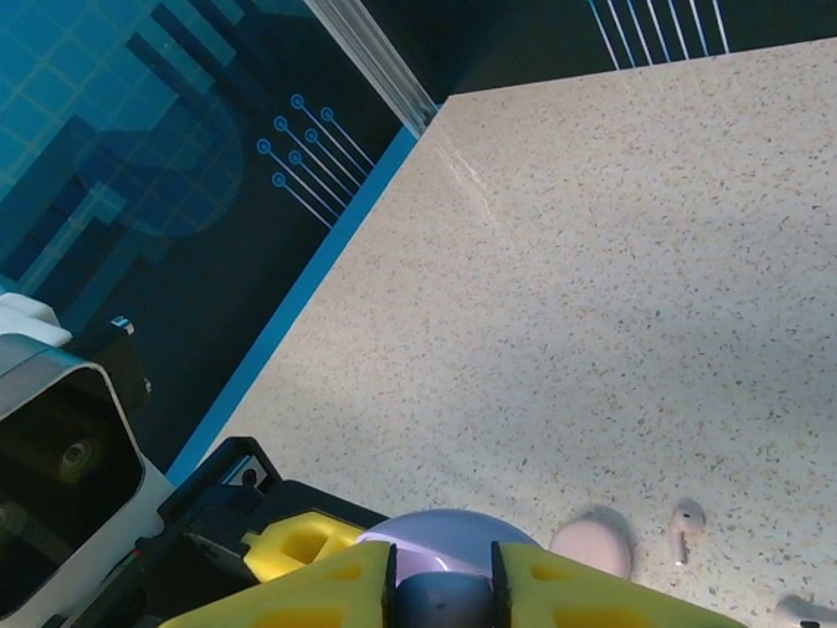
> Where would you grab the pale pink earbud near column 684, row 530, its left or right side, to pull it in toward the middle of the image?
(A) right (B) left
B
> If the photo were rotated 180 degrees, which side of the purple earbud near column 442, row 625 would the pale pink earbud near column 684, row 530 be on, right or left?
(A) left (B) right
A
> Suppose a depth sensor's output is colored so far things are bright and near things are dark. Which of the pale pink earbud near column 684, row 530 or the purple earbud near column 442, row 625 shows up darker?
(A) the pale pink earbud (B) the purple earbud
B
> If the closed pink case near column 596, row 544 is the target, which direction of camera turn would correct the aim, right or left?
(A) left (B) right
B
